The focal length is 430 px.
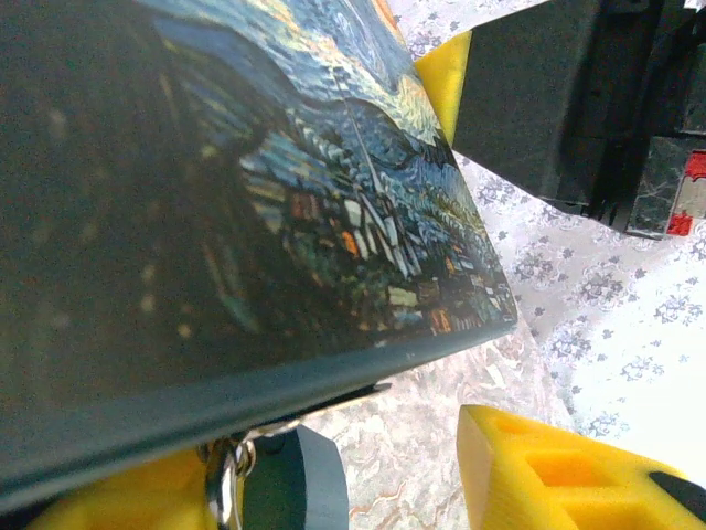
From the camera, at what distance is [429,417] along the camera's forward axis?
217 mm

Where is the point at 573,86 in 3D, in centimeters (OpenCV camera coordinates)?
(6.2, -5.2, 12.3)

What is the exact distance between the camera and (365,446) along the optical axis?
0.163 metres

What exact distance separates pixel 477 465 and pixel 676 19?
0.127 meters

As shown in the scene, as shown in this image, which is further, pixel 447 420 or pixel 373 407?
pixel 447 420

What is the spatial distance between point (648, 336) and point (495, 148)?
538 mm

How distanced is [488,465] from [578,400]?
605 millimetres

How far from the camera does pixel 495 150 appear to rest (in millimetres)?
135

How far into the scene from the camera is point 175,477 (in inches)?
2.48

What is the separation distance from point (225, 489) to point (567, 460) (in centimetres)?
5.5

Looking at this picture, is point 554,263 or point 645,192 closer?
point 645,192

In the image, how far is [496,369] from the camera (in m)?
0.352

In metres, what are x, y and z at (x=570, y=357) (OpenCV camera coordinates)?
(0.289, 0.124, 0.585)

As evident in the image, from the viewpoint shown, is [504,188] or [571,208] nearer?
[571,208]

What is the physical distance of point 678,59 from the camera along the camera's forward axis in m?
0.108

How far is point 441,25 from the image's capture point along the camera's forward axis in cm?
60.6

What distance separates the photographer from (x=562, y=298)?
0.581 metres
